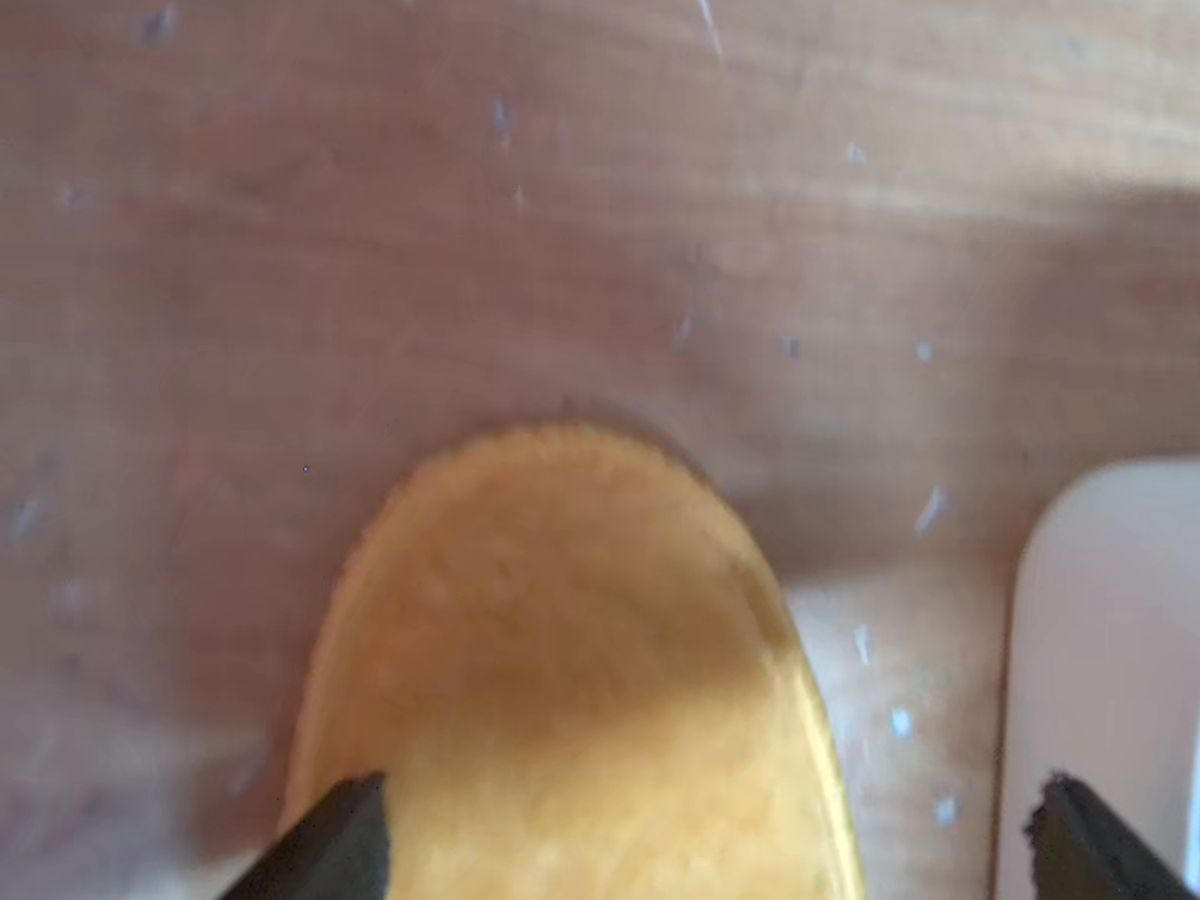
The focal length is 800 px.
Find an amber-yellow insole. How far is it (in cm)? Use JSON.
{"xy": [561, 671], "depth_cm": 9.9}
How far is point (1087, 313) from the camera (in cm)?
12.7
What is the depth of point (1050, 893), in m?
0.09
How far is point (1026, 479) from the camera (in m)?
0.13
